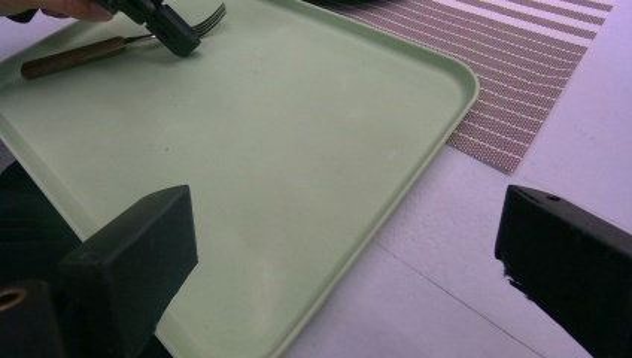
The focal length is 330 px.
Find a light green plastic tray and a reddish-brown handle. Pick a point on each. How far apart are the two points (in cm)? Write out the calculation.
Light green plastic tray: at (298, 121), depth ~ 24.5 cm
Reddish-brown handle: at (78, 55), depth ~ 30.7 cm
Offset across the image ~ 22.7 cm
Depth offset = 30.7 - 24.5 = 6.2 cm
Total distance = sqrt(offset across the image**2 + depth offset**2) = sqrt(22.7**2 + 6.2**2) = 23.5 cm
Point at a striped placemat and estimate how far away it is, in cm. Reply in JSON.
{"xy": [520, 41], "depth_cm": 27.0}
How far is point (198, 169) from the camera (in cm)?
23.1
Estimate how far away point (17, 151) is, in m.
0.252
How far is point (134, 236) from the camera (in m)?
0.065
